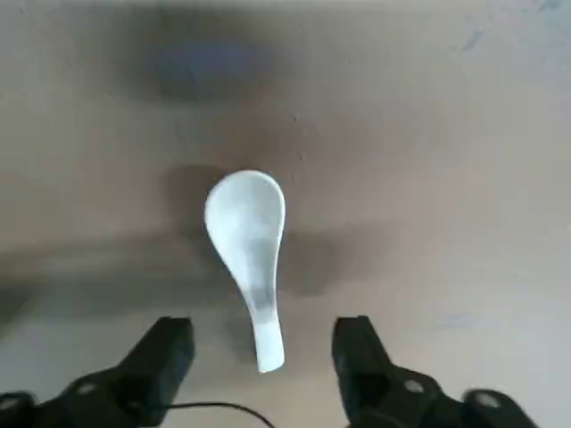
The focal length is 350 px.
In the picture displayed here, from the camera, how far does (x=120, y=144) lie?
14.1cm

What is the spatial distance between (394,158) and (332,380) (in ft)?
0.560

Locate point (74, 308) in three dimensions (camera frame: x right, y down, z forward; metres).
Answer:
(-0.112, 0.048, 0.179)

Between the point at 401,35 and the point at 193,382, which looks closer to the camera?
the point at 401,35

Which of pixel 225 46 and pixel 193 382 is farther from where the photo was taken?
pixel 193 382

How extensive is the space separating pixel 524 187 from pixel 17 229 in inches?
10.02

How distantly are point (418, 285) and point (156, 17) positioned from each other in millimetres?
195

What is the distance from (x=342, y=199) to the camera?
17.3 centimetres

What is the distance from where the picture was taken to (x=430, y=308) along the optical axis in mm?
228

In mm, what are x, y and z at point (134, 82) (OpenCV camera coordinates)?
(-58, -51, 130)

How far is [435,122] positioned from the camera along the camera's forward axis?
0.160m

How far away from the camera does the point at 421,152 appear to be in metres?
0.167

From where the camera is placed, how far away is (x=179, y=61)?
12.9 cm

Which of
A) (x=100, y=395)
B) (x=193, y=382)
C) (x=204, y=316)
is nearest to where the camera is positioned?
(x=100, y=395)

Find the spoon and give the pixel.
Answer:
(249, 250)

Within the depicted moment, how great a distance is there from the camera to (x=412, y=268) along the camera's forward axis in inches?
8.13

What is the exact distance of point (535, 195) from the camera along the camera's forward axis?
0.194m

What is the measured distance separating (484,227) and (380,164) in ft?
0.274
